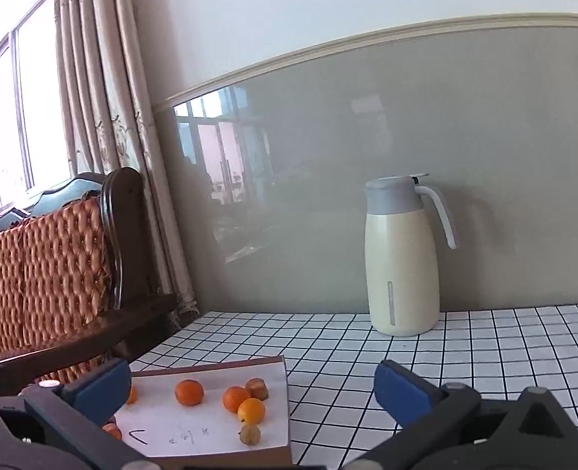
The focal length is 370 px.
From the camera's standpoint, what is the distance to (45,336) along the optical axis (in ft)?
2.94

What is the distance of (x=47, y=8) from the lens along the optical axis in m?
1.16

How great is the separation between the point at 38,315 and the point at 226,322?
614 mm

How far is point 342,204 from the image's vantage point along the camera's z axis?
30.52 inches

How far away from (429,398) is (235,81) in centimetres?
84.9

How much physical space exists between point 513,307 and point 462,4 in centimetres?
61.7

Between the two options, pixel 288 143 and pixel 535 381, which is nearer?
pixel 535 381

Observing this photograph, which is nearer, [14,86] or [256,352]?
[256,352]

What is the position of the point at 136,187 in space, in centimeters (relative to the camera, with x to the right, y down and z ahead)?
(-37.9, -12.5, 88.9)

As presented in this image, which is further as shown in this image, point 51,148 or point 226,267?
point 51,148

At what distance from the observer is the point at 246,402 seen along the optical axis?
0.45 m

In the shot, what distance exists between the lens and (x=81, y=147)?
3.070 ft

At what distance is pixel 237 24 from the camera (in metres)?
0.81

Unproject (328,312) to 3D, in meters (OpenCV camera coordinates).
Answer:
(0.089, 0.172, 0.830)

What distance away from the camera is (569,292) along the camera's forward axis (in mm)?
602

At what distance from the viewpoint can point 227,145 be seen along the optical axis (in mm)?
859

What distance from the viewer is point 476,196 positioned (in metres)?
0.66

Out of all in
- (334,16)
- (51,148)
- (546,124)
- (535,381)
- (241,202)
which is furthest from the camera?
(51,148)

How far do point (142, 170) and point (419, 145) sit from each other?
2.151 feet

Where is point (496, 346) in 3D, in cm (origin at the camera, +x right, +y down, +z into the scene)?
(34.0, 16.8, 52.5)

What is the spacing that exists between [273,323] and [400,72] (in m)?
0.58

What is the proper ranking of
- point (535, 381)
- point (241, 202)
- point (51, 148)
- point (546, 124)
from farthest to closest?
point (51, 148) > point (241, 202) > point (546, 124) > point (535, 381)

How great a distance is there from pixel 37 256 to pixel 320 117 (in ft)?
2.94
